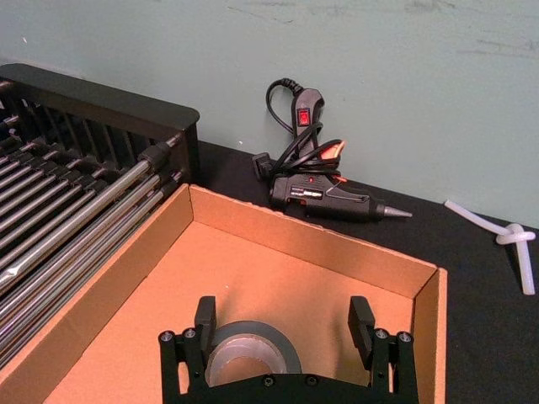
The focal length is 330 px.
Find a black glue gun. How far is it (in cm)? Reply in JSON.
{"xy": [324, 199], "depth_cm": 28.9}
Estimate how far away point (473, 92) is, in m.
0.249
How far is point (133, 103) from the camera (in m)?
0.265
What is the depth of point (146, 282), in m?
0.243
